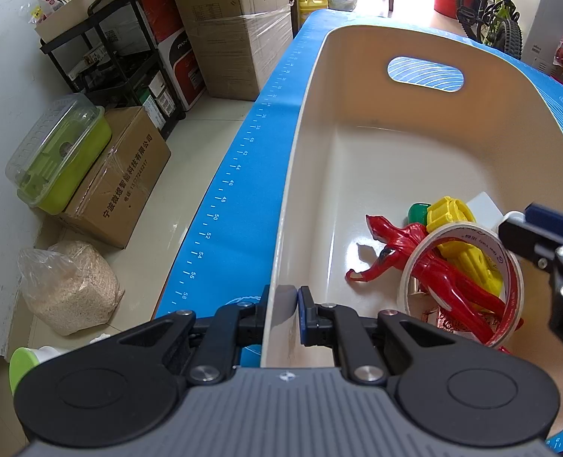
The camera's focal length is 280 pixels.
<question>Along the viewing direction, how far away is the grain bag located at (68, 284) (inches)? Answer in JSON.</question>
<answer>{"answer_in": 22.3}</answer>
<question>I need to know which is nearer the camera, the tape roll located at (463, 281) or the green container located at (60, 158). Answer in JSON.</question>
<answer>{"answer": "tape roll"}</answer>
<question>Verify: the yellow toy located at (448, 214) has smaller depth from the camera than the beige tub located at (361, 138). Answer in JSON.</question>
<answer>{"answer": true}</answer>
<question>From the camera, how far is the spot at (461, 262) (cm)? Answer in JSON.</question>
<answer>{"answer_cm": 16.4}</answer>
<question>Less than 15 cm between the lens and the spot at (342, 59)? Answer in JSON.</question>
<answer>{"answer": false}</answer>
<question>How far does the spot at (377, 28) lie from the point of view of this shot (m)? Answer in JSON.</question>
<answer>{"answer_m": 0.188}</answer>
